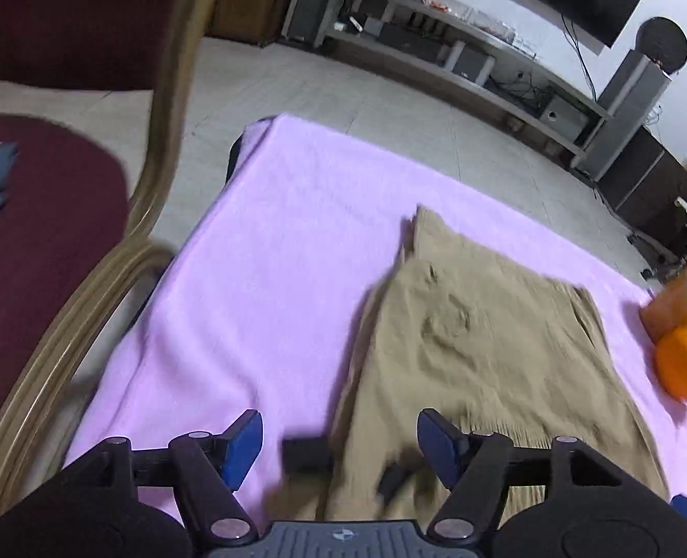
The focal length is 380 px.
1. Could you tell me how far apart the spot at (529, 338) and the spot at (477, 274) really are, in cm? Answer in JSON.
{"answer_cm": 7.7}
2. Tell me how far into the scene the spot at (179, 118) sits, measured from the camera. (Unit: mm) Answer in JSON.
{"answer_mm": 266}
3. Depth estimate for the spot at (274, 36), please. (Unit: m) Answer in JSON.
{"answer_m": 1.815}
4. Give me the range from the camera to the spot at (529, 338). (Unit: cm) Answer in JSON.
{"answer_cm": 31.3}
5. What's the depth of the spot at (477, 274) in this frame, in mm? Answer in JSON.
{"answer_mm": 343}
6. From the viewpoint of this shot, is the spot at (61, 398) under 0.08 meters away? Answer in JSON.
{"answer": false}
